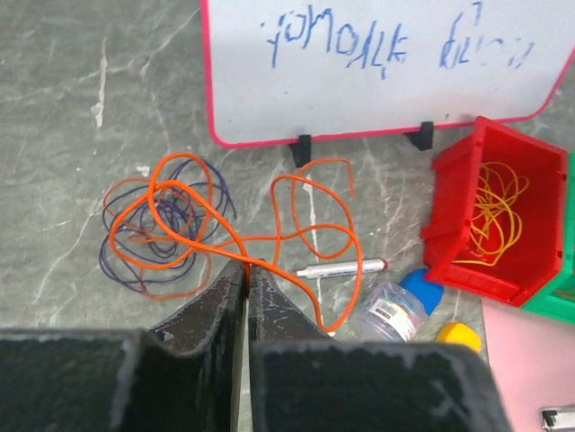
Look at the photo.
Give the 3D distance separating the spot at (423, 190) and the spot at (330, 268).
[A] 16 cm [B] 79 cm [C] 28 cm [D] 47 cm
[A] 16 cm
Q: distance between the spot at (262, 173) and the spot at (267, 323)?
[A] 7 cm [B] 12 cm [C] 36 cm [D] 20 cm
[C] 36 cm
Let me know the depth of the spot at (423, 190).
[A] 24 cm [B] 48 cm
[B] 48 cm
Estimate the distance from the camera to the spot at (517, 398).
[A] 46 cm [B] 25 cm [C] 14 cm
[A] 46 cm
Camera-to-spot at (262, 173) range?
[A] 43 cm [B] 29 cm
[A] 43 cm
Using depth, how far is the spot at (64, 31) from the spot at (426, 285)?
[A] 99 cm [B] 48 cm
[B] 48 cm
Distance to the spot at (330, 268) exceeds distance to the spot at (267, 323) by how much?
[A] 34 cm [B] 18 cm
[A] 34 cm
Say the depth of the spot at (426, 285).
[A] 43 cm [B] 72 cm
[A] 43 cm
